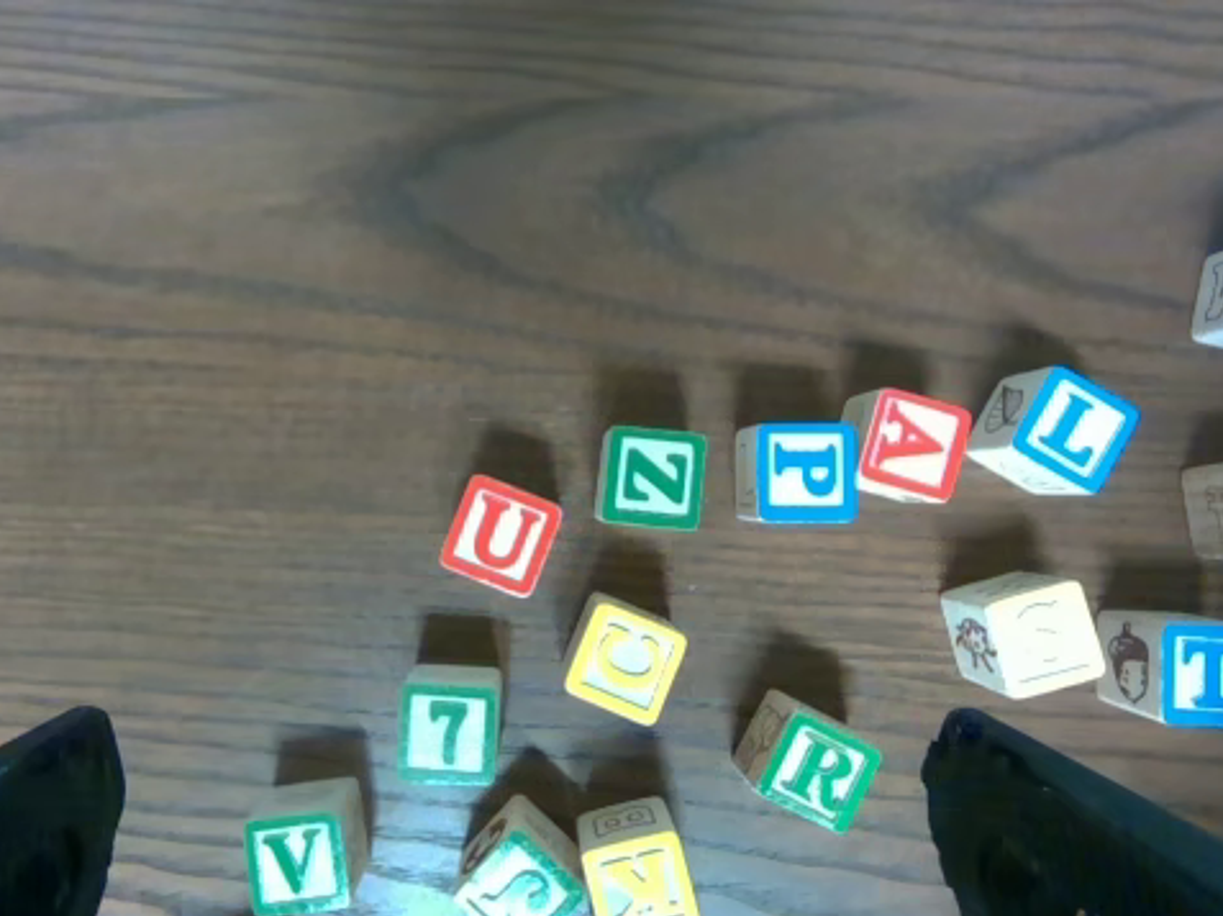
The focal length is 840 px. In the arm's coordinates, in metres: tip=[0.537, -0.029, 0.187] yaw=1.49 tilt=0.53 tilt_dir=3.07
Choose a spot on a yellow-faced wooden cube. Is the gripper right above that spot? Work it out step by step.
Yellow-faced wooden cube: at (626, 650)
Going straight down, the gripper lands at: (516, 602)
Gap right in the image ≈ 0.033 m
Gap up in the image ≈ -0.011 m
Image right, in the arm's axes = (cos(yaw), sin(yaw)) = (cos(1.49), sin(1.49)) = (0.081, 0.997)
Image up, in the arm's axes = (-sin(yaw), cos(yaw)) = (-0.997, 0.081)
Move = gap right × image right + gap up × image up = 0.033 × (0.081, 0.997) + (-0.011) × (-0.997, 0.081) = (0.014, 0.032) m
Target = tip + move = (0.537, -0.029) + (0.014, 0.032) = (0.551, 0.003) m
Distance to move = √(0.014² + 0.032²) = 0.035 m
Lined up (within 0.02 m)? 0.035 ≥ 0.02, so no
